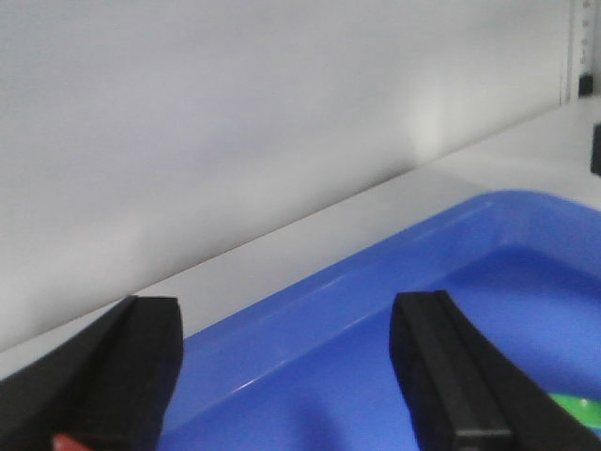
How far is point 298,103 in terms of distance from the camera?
38.6 centimetres

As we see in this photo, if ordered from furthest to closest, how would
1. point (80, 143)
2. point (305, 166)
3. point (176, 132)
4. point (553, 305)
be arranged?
1. point (305, 166)
2. point (176, 132)
3. point (80, 143)
4. point (553, 305)

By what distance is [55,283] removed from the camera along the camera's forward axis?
345 mm

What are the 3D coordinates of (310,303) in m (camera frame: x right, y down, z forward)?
(0.011, 0.057, 0.269)

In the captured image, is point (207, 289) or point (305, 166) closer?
point (207, 289)

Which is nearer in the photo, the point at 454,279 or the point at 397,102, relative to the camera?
the point at 454,279

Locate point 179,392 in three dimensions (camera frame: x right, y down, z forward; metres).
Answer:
(-0.058, 0.098, 0.243)

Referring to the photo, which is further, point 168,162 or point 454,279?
point 168,162

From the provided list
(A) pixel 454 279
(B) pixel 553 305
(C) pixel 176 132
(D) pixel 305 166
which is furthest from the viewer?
(D) pixel 305 166

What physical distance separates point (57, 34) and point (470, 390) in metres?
0.314

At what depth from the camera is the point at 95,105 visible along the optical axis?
12.52 inches

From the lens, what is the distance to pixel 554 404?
72 mm

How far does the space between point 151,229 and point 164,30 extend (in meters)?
0.148

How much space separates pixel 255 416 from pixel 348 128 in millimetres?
262

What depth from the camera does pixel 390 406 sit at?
0.224 meters

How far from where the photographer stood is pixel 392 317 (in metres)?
0.110

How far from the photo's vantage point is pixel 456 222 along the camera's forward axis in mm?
299

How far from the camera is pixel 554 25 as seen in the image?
0.487m

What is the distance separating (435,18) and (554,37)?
6.52 inches

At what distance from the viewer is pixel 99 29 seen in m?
0.305

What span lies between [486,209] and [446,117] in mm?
184

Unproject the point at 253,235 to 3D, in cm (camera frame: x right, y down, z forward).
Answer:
(-3.3, 2.7, 40.7)

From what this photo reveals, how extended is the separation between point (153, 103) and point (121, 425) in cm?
29.4
